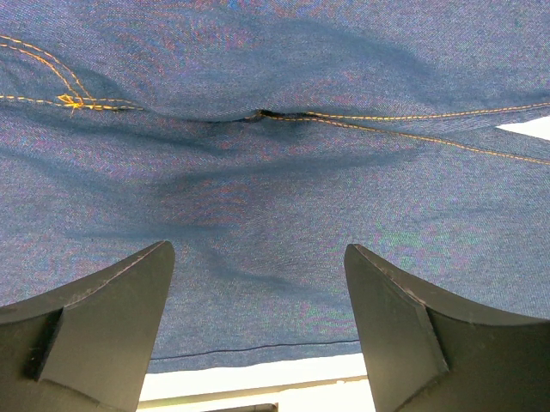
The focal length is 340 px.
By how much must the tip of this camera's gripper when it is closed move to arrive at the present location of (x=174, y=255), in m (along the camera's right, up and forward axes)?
(-0.039, -0.003, 0.004)

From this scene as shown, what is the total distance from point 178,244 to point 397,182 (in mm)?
166

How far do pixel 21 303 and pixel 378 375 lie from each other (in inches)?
4.03

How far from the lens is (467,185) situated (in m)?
0.262

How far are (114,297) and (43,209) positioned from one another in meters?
0.157

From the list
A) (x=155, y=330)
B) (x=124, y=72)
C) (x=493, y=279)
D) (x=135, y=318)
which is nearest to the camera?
(x=135, y=318)

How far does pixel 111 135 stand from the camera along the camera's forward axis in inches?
8.10

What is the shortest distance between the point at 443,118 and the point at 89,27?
0.774 feet

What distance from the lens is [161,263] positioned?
13.5 centimetres

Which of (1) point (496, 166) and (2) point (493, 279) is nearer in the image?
(1) point (496, 166)

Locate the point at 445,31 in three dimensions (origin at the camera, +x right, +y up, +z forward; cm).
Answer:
(11.6, 12.1, 22.2)

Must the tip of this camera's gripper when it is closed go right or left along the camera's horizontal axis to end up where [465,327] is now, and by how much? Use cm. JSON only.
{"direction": "right", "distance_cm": 4.0}

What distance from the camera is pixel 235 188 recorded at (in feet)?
0.755

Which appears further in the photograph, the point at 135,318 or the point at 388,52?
the point at 388,52

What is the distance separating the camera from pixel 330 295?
0.272 meters

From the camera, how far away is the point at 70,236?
0.725 feet

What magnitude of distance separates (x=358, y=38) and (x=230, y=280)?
0.188 m

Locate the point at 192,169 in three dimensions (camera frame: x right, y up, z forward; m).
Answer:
(-0.052, 0.028, 0.221)

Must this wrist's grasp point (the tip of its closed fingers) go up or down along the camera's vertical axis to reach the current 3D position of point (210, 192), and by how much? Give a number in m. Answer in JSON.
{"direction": "up", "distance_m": 0.030}

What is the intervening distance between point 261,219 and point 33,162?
0.148 metres

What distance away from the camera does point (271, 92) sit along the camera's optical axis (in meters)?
0.214

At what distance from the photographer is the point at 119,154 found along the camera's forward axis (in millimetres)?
210

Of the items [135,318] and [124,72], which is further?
[124,72]

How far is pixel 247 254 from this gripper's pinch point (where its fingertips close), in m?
0.100

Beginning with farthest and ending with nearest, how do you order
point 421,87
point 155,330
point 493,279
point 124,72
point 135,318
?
point 493,279 → point 421,87 → point 124,72 → point 155,330 → point 135,318

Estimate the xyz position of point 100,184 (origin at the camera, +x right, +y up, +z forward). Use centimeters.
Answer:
(-11.0, 1.8, 21.4)

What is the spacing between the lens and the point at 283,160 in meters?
0.229
